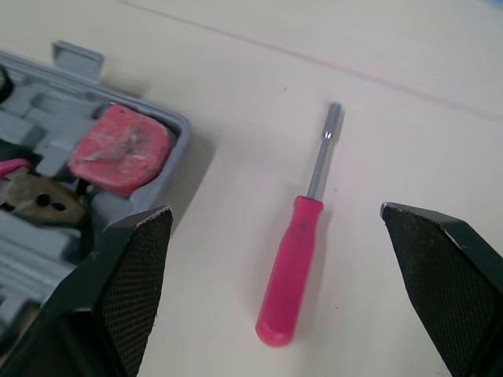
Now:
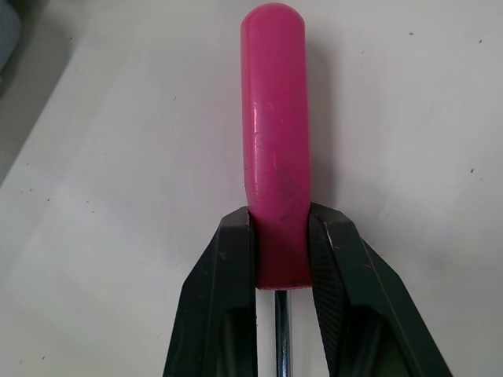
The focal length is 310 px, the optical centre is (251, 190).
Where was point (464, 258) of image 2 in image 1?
out of view
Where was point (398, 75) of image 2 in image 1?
[331, 342]
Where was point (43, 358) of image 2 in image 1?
out of view
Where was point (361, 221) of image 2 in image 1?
out of view
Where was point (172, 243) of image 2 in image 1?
out of view
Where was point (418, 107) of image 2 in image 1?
[345, 362]
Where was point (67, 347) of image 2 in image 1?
out of view
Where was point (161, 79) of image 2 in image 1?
[184, 352]
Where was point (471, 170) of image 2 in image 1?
out of view
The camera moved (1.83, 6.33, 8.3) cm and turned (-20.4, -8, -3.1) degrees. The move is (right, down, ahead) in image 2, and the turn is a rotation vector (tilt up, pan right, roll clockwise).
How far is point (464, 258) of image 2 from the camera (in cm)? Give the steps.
Match in image 1: out of view, so can't triangulate
Estimated depth ≈ 9.7 cm
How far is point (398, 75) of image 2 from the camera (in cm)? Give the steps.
Match in image 1: (331, 342)
Lens distortion: small
Corrected for the turn = (331, 342) rotated by (20.4, 8, 3.1) degrees = (363, 229)
Shift in y = 229 - 75 = 154 px
Pixels from centre = 229 - 190 = 39 px
Depth = (focal length × move down - pixels from centre × move ahead) / shift = (310 × 6.33 - 39 × 8.3) / 154 = (1962.3 - 323.7) / 154 = 1638.6 / 154 = 10.6 cm
